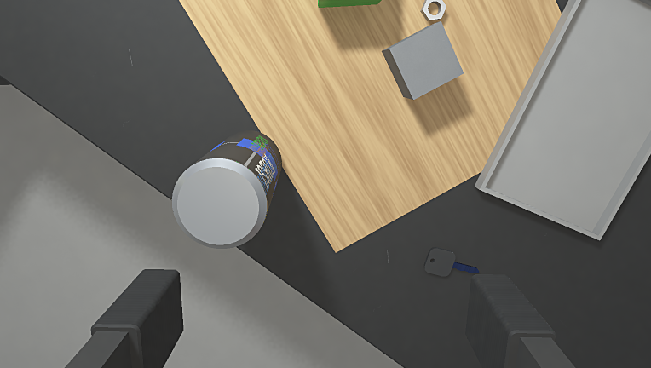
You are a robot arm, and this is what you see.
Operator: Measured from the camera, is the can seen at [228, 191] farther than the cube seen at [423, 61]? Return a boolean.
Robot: False
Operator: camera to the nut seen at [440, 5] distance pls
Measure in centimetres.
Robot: 35.8 cm.
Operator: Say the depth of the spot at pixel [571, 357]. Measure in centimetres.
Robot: 44.1 cm.
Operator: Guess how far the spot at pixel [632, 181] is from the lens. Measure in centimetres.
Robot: 38.8 cm.
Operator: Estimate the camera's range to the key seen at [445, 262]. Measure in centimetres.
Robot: 41.1 cm.
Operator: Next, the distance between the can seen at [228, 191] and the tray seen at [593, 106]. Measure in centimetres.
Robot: 30.9 cm.
